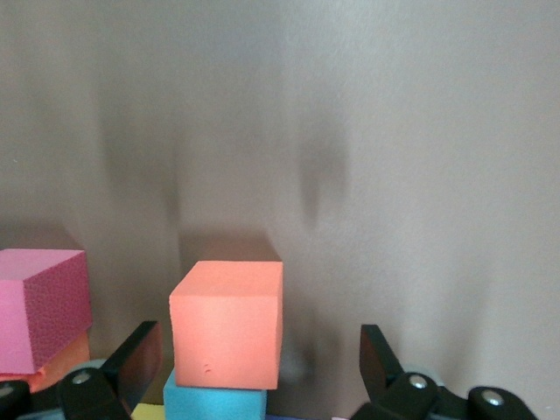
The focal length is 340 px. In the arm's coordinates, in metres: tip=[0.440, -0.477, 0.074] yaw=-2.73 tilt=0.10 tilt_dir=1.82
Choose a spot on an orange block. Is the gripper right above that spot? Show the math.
Orange block: pixel (227, 322)
Spot straight below the gripper: (264, 318)
Error right in the picture ≈ -0.020 m
Error up in the picture ≈ -0.002 m
Picture right, in the arm's axes = (cos(yaw), sin(yaw)) = (cos(-2.73), sin(-2.73)) = (-0.916, -0.400)
Picture up, in the arm's axes = (-sin(yaw), cos(yaw)) = (0.400, -0.916)
Move = error right · picture right + error up · picture up = -0.020 · (-0.916, -0.400) + (-0.002) · (0.400, -0.916) = (0.018, 0.010) m
Goal = tip + move = (0.440, -0.477) + (0.018, 0.010) = (0.458, -0.467) m
Length of the move = √(0.018² + 0.010²) = 0.021 m
Lined up (within 0.02 m)? 0.021 ≥ 0.02, so no
